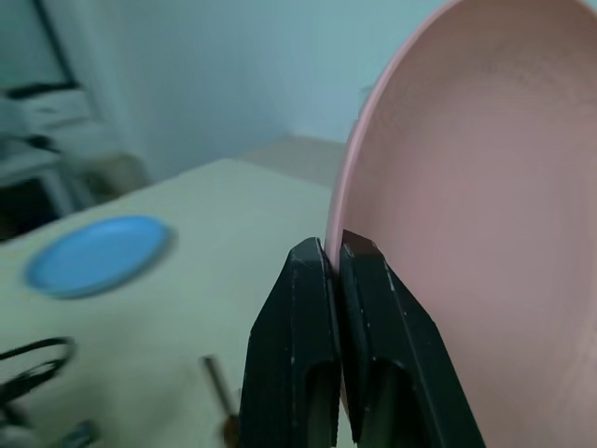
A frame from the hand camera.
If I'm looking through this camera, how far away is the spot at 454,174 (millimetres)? I'd estimate 132 mm.
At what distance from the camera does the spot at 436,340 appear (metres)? Somewhere near 0.06 m.
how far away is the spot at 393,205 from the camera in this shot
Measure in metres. The depth is 0.12 m.
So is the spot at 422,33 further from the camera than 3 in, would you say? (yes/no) yes
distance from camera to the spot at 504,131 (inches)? About 6 in from the camera.
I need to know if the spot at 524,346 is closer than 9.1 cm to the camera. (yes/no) no
